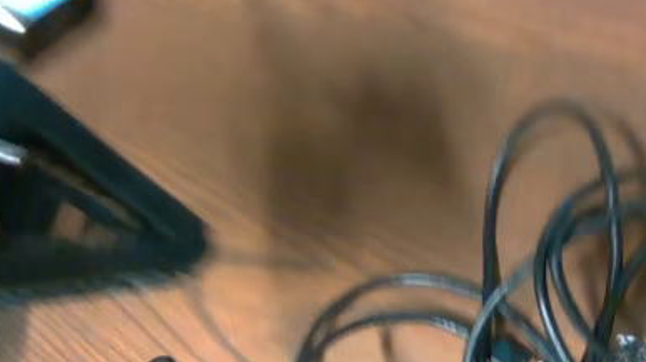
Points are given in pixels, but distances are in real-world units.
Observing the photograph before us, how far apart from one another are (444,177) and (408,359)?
10.9 cm

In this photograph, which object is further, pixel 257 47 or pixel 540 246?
pixel 257 47

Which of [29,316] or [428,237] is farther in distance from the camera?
[29,316]

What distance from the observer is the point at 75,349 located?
0.385m

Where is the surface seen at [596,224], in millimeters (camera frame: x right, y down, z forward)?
(141, 22, 263)

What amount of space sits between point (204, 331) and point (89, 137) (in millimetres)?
209

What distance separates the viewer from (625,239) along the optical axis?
26.0cm

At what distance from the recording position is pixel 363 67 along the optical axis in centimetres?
39.3

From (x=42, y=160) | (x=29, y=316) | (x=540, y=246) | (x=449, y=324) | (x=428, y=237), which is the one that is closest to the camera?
(x=42, y=160)

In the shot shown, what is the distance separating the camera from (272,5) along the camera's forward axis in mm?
471

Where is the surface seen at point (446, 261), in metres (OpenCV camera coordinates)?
(0.070, 0.045, 0.296)

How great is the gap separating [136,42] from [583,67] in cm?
39.7

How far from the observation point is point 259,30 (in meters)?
0.462

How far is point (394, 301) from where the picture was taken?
0.299 meters

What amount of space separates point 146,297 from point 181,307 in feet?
0.106

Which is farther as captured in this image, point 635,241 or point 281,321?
point 281,321

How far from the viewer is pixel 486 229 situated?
0.963ft

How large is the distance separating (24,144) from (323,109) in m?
0.249

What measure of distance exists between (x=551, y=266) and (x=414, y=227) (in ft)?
0.289

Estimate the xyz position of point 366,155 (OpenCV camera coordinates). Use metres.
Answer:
(0.029, -0.016, 0.356)

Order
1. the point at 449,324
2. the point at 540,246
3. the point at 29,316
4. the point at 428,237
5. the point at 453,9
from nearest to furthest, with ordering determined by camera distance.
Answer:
the point at 540,246 → the point at 449,324 → the point at 428,237 → the point at 453,9 → the point at 29,316

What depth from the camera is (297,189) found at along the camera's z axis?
36.6 centimetres

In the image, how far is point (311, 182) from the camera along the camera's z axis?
36.4 cm
